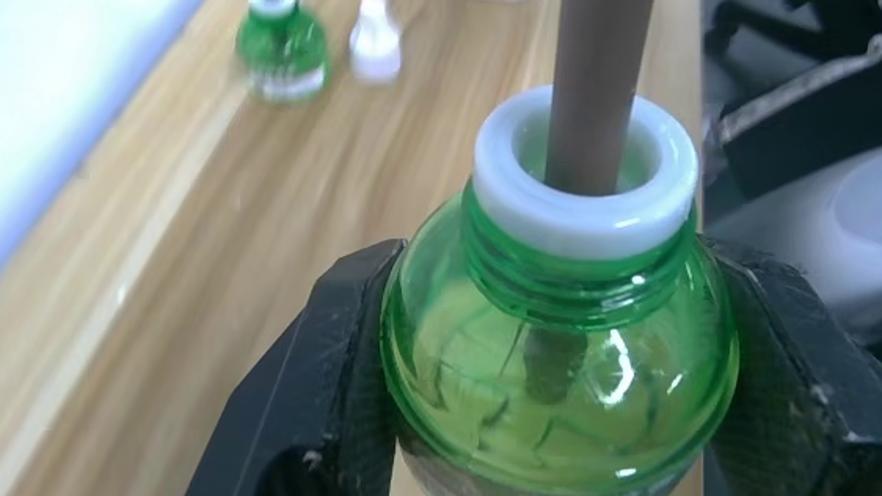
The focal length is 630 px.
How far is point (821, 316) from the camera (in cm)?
6.9
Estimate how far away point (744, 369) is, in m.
0.074
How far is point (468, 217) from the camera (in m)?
0.069
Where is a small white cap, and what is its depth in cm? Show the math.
Pixel: (374, 43)
Edge pixels: (350, 36), (399, 36)
Size in the image = 399 − 350 = 49 px
Physical size ≈ 2.4 cm
Depth = focal length × physical size ÷ size in the image = 630 × 2.4 ÷ 49 = 30.9 cm
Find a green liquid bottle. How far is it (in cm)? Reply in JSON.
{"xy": [559, 341], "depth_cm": 6.6}
